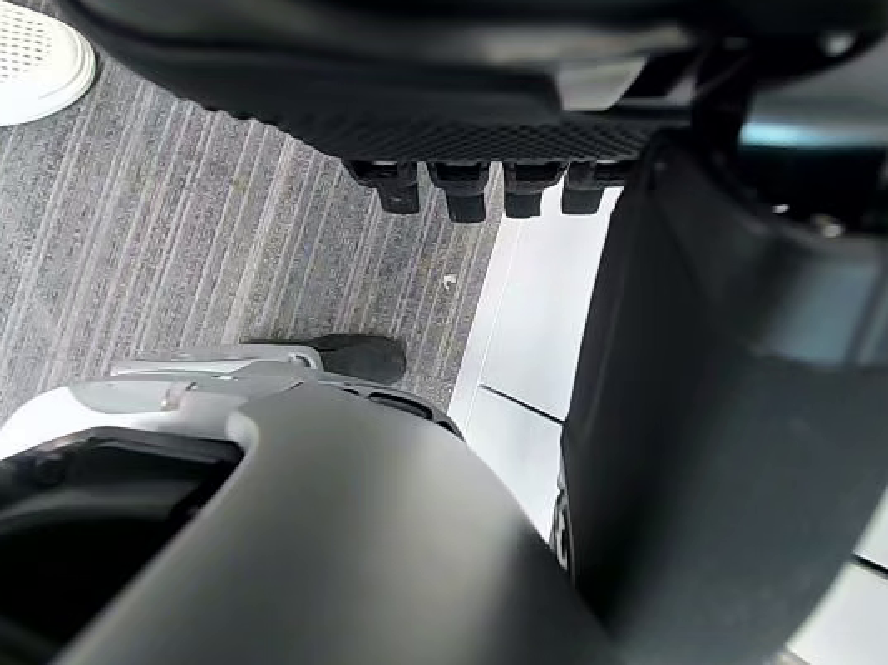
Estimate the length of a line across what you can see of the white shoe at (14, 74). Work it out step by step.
Physical size ≈ 11.9 cm
Edge pixels: (14, 5), (14, 123)
Size in the image = 123 - 5 = 118 px
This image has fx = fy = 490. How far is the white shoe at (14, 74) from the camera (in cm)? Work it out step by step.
Distance from the camera = focal length * physical size / size in the image = 490 * 11.9 / 118 = 49.4 cm
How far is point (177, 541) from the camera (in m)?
0.062
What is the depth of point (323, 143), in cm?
8.5
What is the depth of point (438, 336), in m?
0.636
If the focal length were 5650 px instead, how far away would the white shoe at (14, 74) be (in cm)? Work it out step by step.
Distance from the camera = focal length * physical size / size in the image = 5650 * 11.9 / 118 = 569.8 cm
